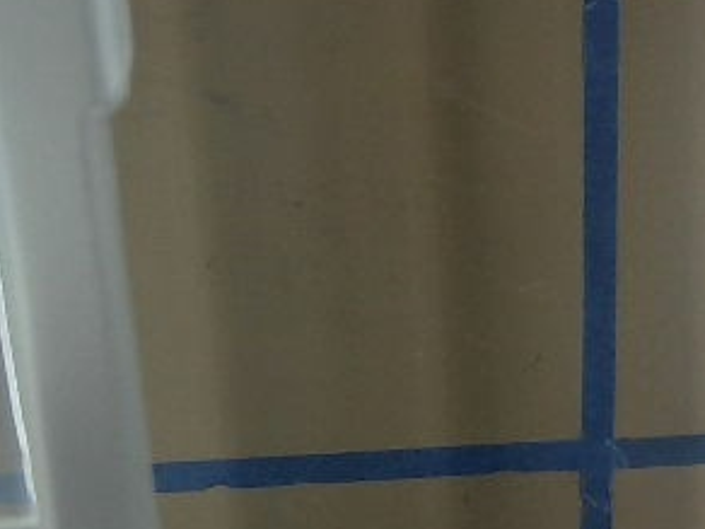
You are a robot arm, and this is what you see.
Relative to the camera, the spot at 196,286 sits at a depth of 329 millimetres.
Relative to the camera, the spot at 551,431 sits at a depth of 349 millimetres.
Relative to the camera, the spot at 551,513 sits at a depth of 357 millimetres.
Relative to the camera, the spot at 201,351 sits at a depth of 335 millimetres.
Relative to the camera, the spot at 339,397 sits at a depth of 342 millimetres.
Relative to the camera, the spot at 585,317 sits at a depth of 339 millimetres.
The distance between the lens and the spot at 230,177 is 320 millimetres.
Between the spot at 201,351 and the spot at 585,317, the distance is 115 millimetres.
